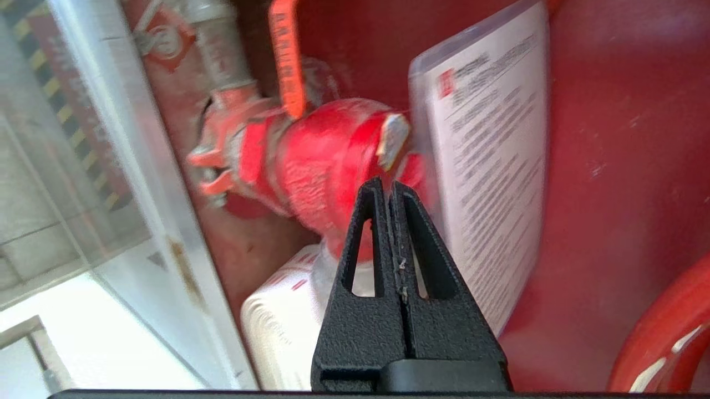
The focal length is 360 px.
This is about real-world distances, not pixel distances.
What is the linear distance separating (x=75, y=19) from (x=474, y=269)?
0.997 ft

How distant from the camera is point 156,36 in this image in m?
0.298

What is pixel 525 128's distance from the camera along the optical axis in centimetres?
20.3

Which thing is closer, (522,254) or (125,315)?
(522,254)

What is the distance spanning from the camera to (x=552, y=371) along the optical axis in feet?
1.077

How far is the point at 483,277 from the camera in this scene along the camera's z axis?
0.190 m

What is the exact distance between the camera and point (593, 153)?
9.01 inches

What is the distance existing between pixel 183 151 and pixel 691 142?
14.34 inches

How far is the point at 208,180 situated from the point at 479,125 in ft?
0.833

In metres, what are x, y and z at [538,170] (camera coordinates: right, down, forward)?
(0.120, -0.020, 0.238)

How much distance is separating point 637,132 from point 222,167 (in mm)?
307

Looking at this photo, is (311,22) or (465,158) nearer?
(465,158)

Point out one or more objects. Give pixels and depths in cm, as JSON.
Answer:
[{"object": "inspection card", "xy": [488, 160], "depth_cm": 17.3}]

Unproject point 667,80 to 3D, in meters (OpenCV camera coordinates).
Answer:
(0.165, -0.064, 0.191)

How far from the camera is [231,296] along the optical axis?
39.2cm

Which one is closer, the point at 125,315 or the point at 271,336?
the point at 271,336

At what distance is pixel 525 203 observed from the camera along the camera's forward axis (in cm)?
23.0

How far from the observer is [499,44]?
15.8cm
